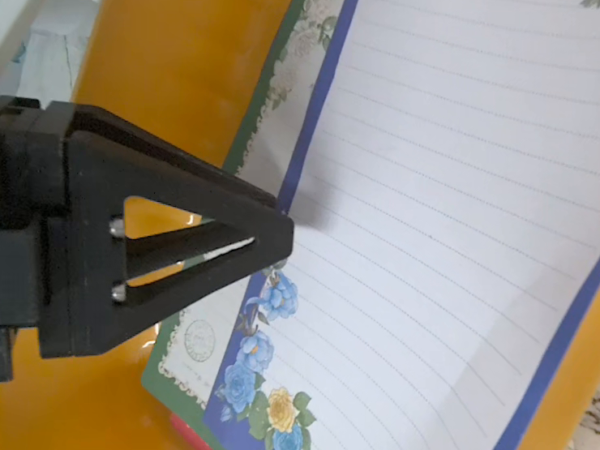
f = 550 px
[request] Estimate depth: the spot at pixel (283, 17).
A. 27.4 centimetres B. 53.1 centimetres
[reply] A
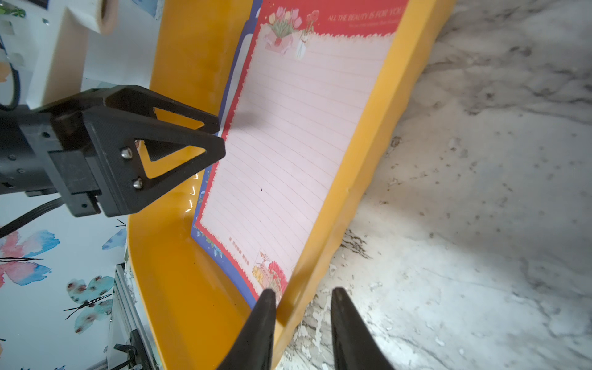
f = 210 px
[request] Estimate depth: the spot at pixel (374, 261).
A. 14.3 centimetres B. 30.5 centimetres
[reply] A
